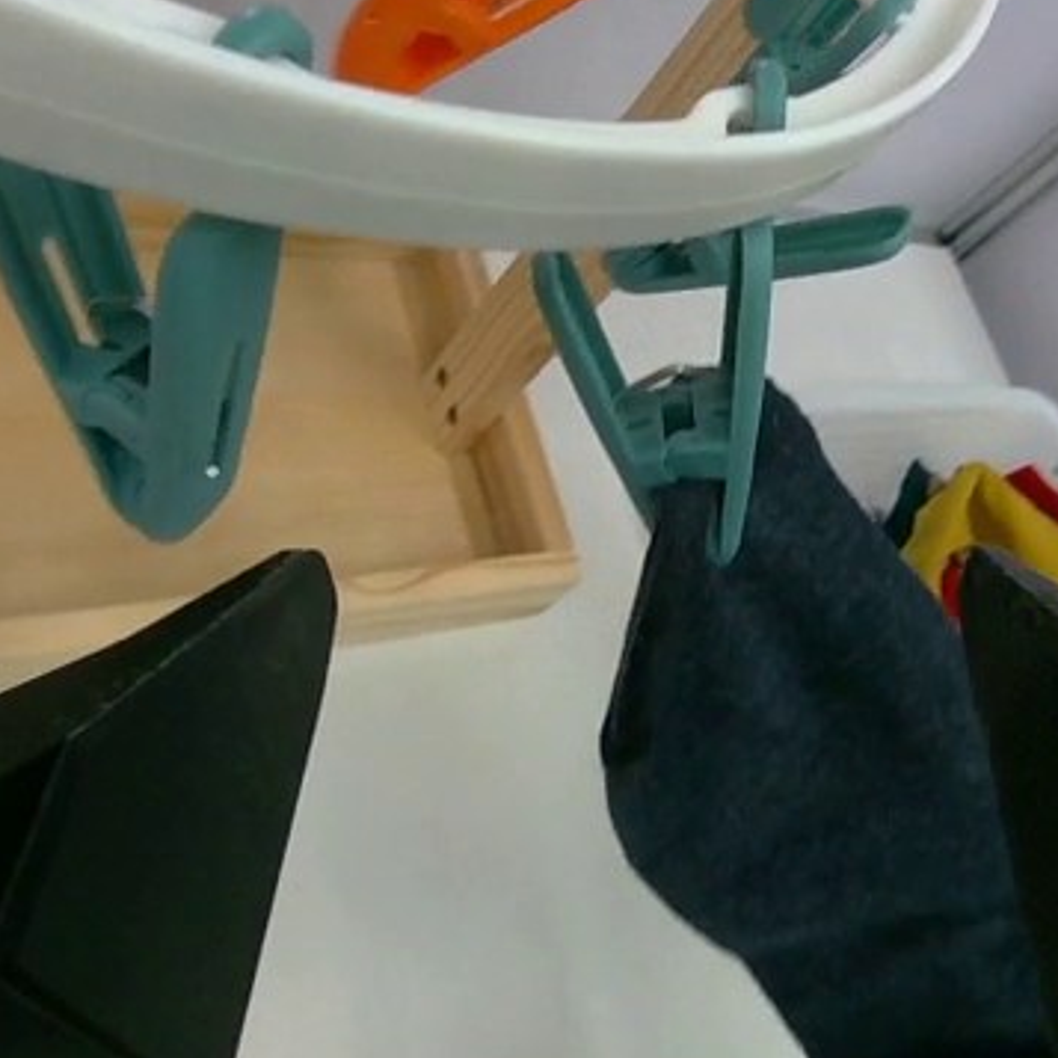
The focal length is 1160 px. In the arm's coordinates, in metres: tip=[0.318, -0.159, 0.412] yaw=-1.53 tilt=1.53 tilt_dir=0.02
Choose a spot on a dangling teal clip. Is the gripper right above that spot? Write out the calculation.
Dangling teal clip: pixel (718, 425)
Going straight down, the gripper lands at: (97, 1042)
Offset right in the image ≈ 0.015 m
Offset up in the image ≈ 0.031 m
Image right, in the arm's axes = (cos(yaw), sin(yaw)) = (cos(-1.53), sin(-1.53)) = (0.041, -0.999)
Image up, in the arm's axes = (-sin(yaw), cos(yaw)) = (0.999, 0.041)
Move = offset right × image right + offset up × image up = 0.015 × (0.041, -0.999) + 0.031 × (0.999, 0.041) = (0.032, -0.014) m
Goal = tip + move = (0.318, -0.159) + (0.032, -0.014) = (0.350, -0.173) m
Length of the move = √(0.032² + (-0.014)²) = 0.035 m
Lined up (within 0.02 m)? 0.035 ≥ 0.02, so no
